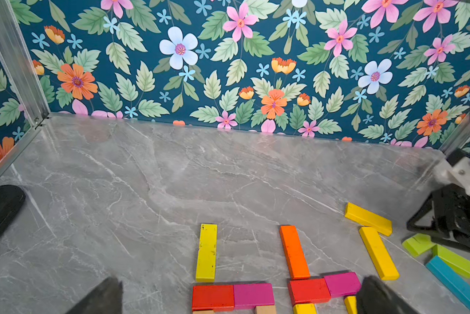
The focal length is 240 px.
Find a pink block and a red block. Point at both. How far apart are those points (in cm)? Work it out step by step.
Pink block: pixel (251, 295), depth ≈ 36.5 cm
Red block: pixel (210, 296), depth ≈ 35.2 cm
Offset across the image ≈ 6.0 cm
Depth offset = 36.5 − 35.2 = 1.3 cm
Total distance = √(offset across the image² + depth offset²) = √(6.0² + 1.3²) = 6.1 cm
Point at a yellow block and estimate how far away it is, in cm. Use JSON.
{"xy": [379, 255], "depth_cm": 44.6}
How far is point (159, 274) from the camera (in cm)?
37.5
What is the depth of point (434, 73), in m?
0.621
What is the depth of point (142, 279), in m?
0.367
